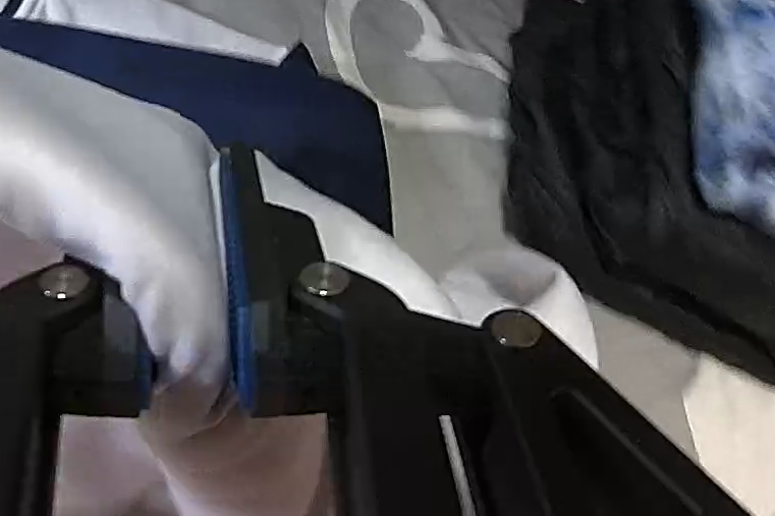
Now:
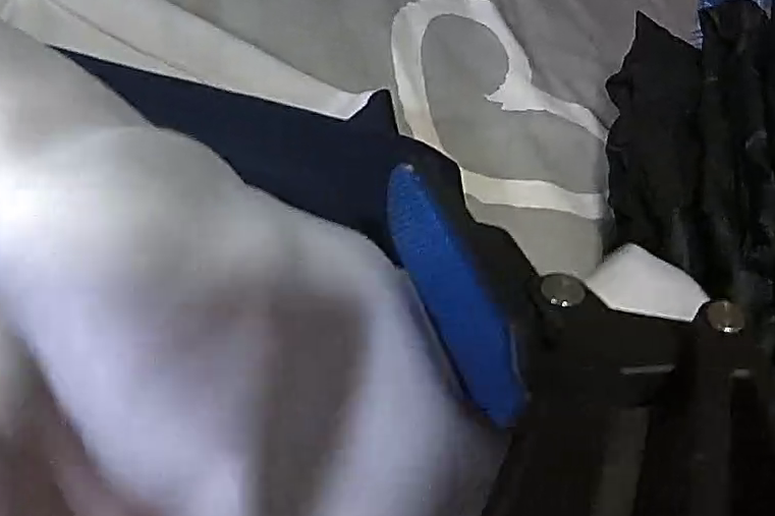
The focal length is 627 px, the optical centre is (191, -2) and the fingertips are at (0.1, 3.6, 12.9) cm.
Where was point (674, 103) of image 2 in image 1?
[549, 36]
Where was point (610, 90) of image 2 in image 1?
[512, 42]
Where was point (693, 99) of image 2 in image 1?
[567, 35]
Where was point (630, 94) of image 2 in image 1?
[520, 39]
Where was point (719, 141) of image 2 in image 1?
[586, 63]
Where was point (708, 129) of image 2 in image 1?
[577, 55]
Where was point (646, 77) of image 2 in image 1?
[532, 26]
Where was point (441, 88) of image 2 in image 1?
[366, 46]
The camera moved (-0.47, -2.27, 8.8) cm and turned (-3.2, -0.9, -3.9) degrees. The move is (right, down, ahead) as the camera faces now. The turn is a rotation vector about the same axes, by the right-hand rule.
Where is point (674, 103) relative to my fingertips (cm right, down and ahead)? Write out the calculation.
Same point in image 1: (549, 36)
Lens distortion: too large to triangulate
Depth by eye ≈ 19.3 cm
Right of the camera ≈ 19.3 cm
Down from the camera ≈ 4.2 cm
From the fingertips = (right, down, depth) − fingertips = (19.3, 4.2, 19.3) − (0.1, 3.6, 12.9) = (19.2, 0.6, 6.4) cm
Would closing now pinch that exact spot? no
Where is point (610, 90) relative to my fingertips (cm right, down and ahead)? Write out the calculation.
Same point in image 1: (512, 42)
Lens distortion: too large to triangulate
Depth by eye ≈ 24.4 cm
Right of the camera ≈ 19.7 cm
Down from the camera ≈ 4.3 cm
From the fingertips = (right, down, depth) − fingertips = (19.7, 4.3, 24.4) − (0.1, 3.6, 12.9) = (19.6, 0.7, 11.5) cm
Would closing now pinch that exact spot? no
